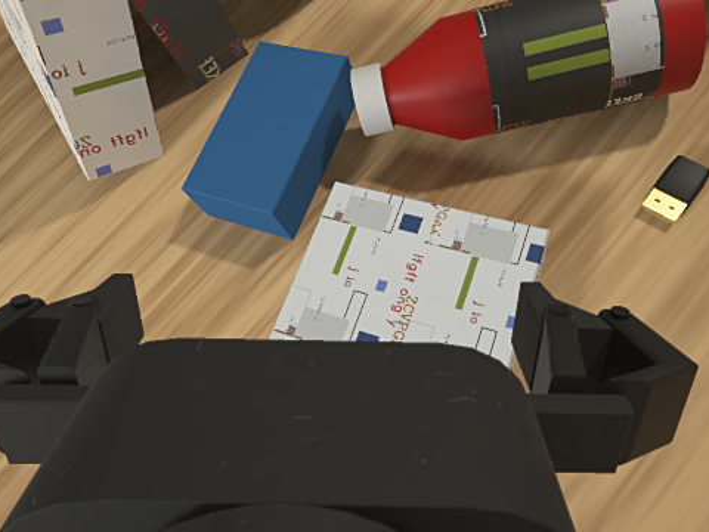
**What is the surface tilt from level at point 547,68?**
approx. 48°

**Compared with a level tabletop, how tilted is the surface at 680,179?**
approx. 0°

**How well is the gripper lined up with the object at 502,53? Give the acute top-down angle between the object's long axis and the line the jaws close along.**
approx. 8°

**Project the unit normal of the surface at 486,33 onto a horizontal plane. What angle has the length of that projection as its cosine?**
approx. 85°

